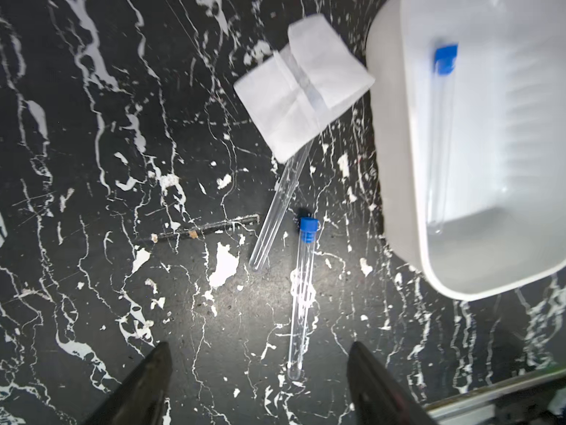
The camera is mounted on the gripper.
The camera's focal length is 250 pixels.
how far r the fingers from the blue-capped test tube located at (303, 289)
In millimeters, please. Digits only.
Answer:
159
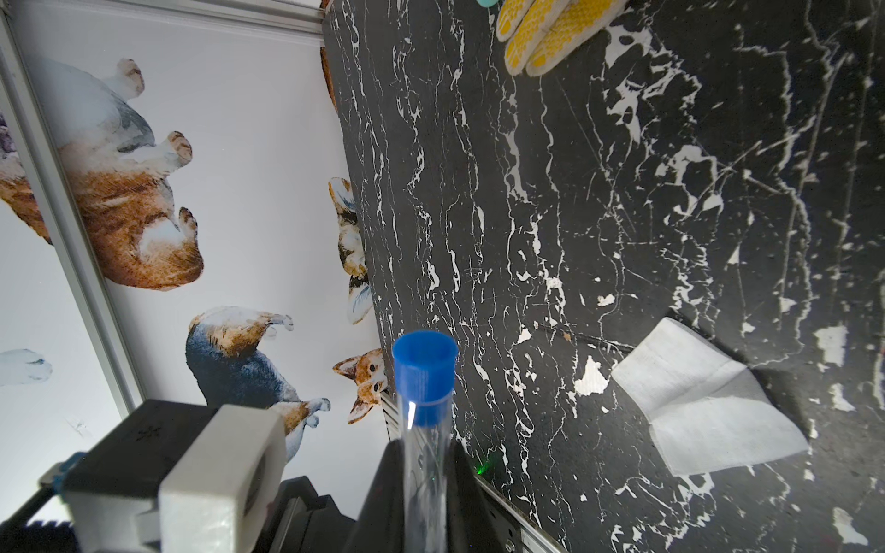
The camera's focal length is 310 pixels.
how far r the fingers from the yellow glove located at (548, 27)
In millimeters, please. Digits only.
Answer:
272
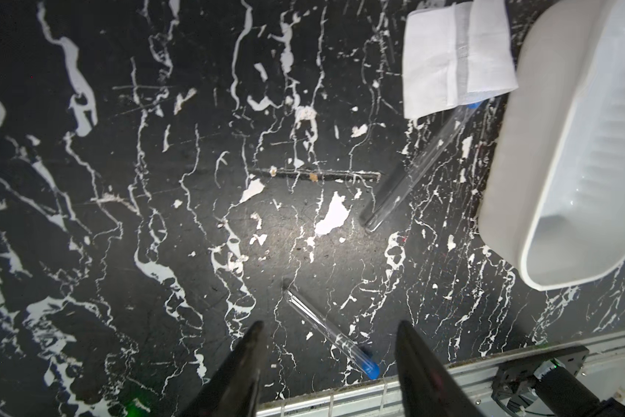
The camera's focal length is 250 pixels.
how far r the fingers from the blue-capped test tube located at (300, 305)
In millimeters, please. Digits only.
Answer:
165
